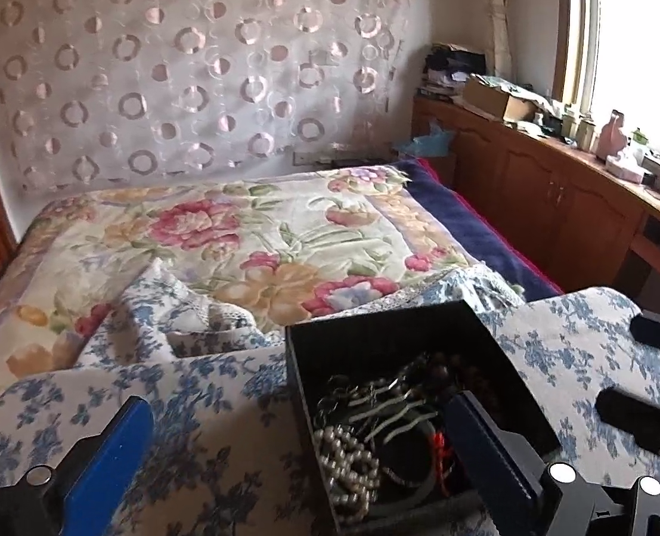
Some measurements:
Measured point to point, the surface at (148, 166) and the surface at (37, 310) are 1.4m apart.
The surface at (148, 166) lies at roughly 1.7m from the camera.
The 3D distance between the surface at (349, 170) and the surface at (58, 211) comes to 1.1m.
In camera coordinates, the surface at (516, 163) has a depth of 1.4m.
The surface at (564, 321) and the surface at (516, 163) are 1.4m apart.
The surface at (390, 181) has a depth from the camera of 1.3m.
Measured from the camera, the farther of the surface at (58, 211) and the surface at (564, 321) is the surface at (58, 211).
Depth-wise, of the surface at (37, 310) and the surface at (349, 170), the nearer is the surface at (37, 310).
